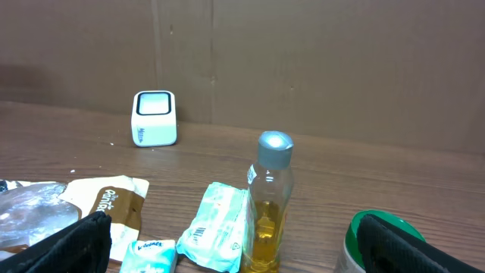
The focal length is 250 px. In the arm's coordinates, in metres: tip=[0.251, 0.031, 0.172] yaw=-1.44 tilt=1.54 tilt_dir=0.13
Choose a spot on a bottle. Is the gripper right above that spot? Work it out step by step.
Bottle: pixel (270, 205)
Going straight down, the gripper lands: below the image
Offset right in the image ≈ 0.031 m
Offset up in the image ≈ 0.103 m
Image right, in the arm's axes = (cos(yaw), sin(yaw)) = (cos(-1.44), sin(-1.44)) = (0.130, -0.991)
Image up, in the arm's axes = (-sin(yaw), cos(yaw)) = (0.991, 0.130)
Move = offset right · image right + offset up · image up = 0.031 · (0.130, -0.991) + 0.103 · (0.991, 0.130) = (0.106, -0.017) m
Target = tip + move = (0.251, 0.031) + (0.106, -0.017) = (0.357, 0.014) m
Distance to move = √(0.106² + (-0.017)²) = 0.107 m
Lined up (within 0.02 m)? 0.107 ≥ 0.02, so no
